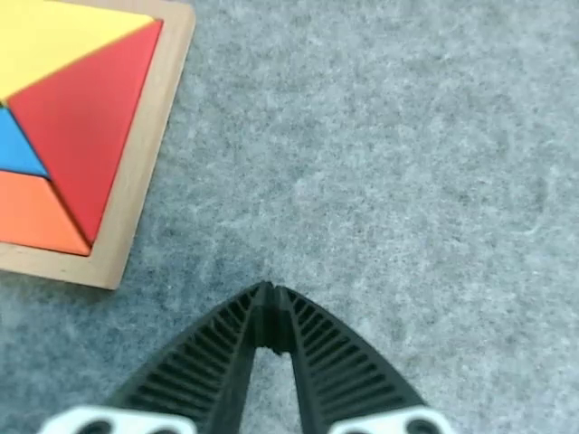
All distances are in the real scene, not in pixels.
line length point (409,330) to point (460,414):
0.032 m
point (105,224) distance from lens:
0.146 m
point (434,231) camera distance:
0.157 m
